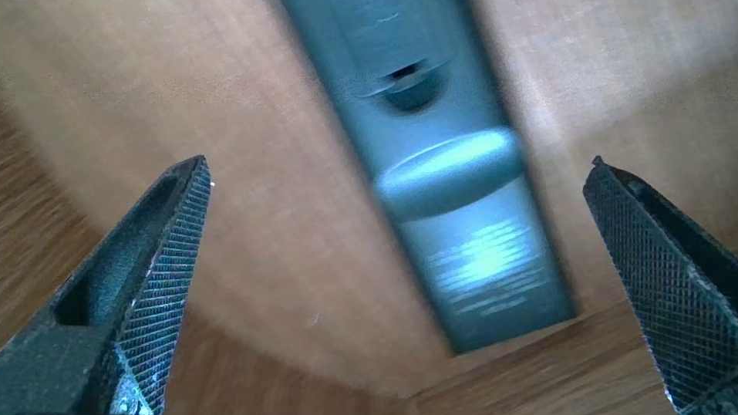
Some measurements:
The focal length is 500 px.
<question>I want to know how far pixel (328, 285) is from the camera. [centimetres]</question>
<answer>Depth: 20 cm.</answer>
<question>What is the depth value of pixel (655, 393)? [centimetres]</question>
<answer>About 17 cm from the camera.</answer>
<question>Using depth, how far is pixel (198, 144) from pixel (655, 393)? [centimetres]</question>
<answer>approx 17 cm</answer>
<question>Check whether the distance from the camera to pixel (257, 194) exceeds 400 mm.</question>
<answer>no</answer>
